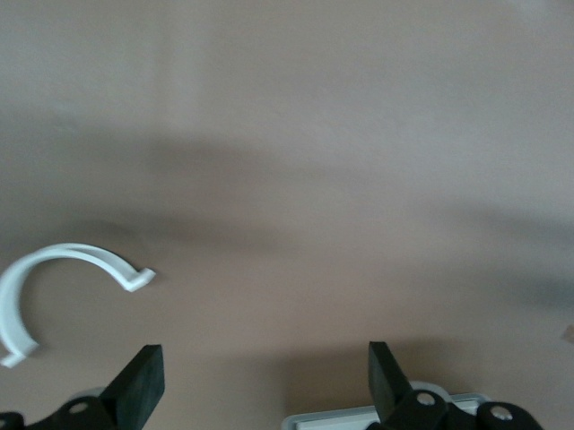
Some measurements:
How far in front of the end effector tip, along its axis, is the white curved strip in m? Use a full sentence. Answer: The fingertips would draw even with the white curved strip after a forward move of 0.226 m.
Relative to the gripper, is the white curved strip on the left? Answer: yes
